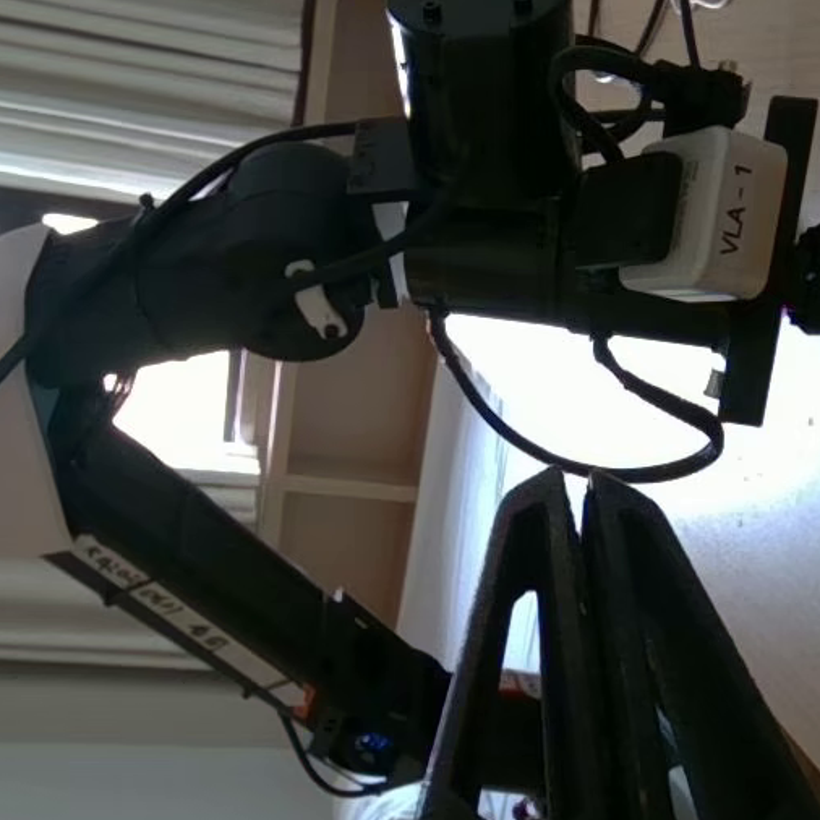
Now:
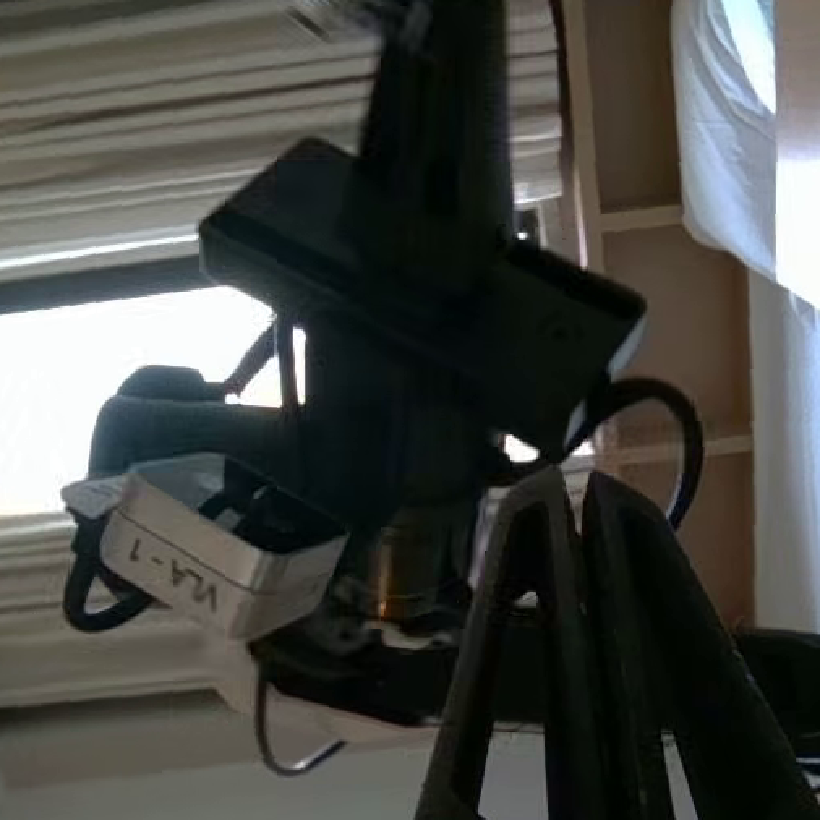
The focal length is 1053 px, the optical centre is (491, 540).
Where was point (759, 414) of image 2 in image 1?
[427, 471]
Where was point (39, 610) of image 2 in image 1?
out of view
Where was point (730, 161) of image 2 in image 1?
hidden
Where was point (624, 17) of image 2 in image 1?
[372, 63]
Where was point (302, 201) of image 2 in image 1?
moved
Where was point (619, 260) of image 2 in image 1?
hidden
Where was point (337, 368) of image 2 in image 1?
moved
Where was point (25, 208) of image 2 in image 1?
out of view
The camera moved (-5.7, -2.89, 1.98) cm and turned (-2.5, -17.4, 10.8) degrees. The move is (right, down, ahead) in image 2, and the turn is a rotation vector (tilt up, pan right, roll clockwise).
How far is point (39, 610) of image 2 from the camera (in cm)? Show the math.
In image 1: out of view, so can't triangulate
Depth by eye ≈ 276.0 cm
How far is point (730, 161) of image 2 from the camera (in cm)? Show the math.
In image 1: hidden, so can't triangulate
Depth by eye ≈ 199.2 cm
